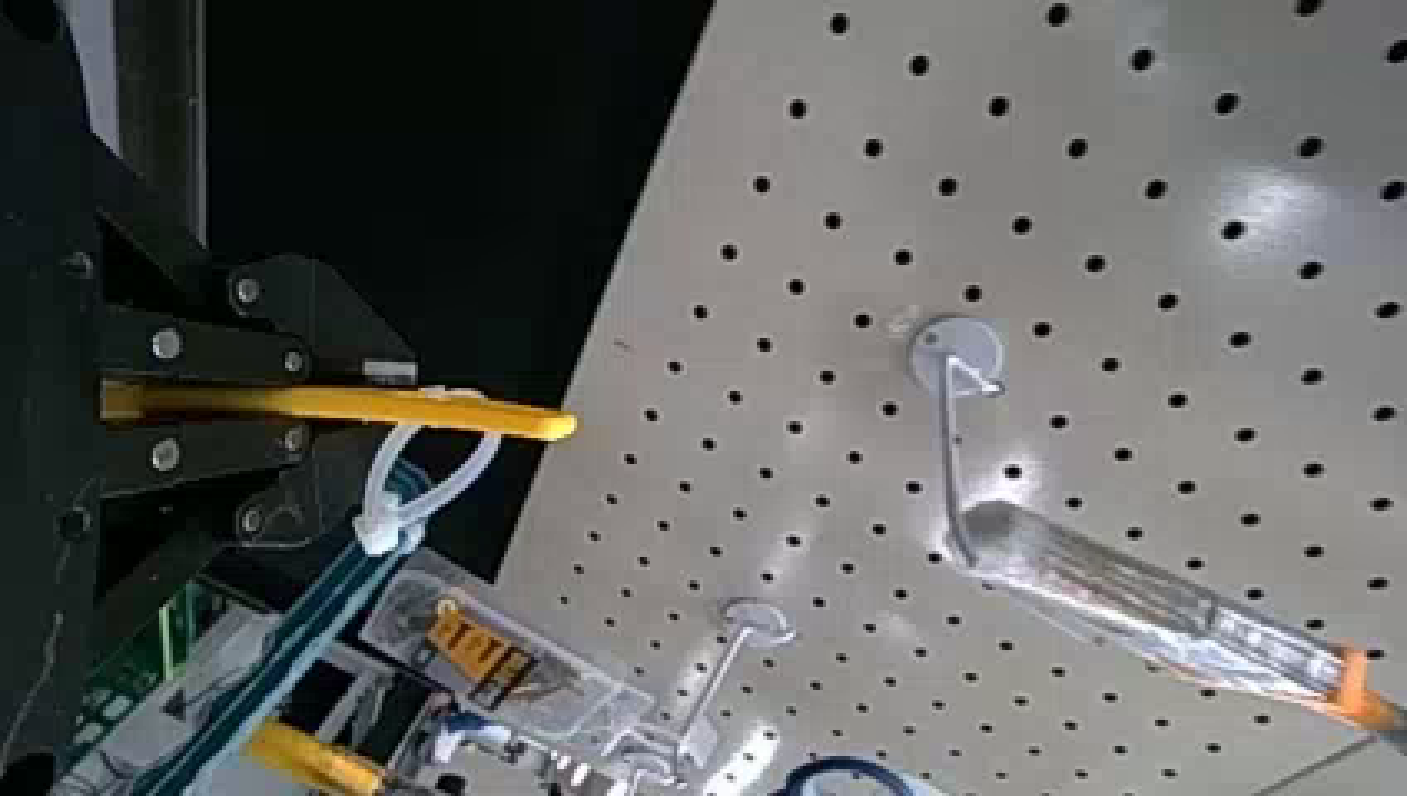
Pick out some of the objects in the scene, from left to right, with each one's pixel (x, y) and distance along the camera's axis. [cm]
1. clear plastic package: [429, 618], 29.0 cm
2. white pegboard hook: [751, 621], 37.5 cm
3. white pegboard hook: [954, 359], 27.0 cm
4. clear plastic package: [1093, 592], 19.7 cm

